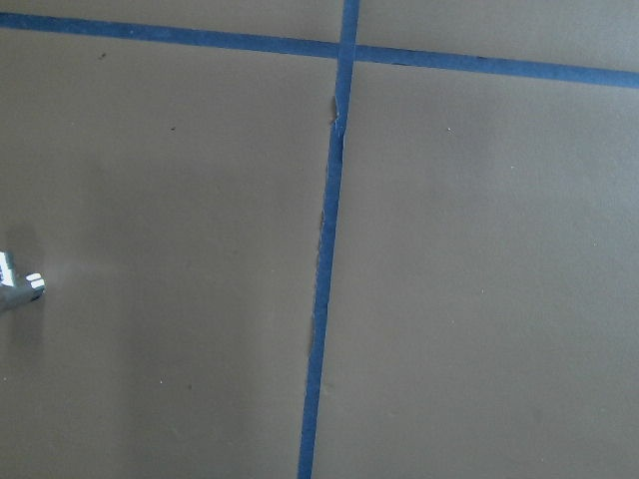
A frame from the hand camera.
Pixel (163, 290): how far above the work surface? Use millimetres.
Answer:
approximately 0 mm
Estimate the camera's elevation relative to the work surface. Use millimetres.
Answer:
approximately 314 mm
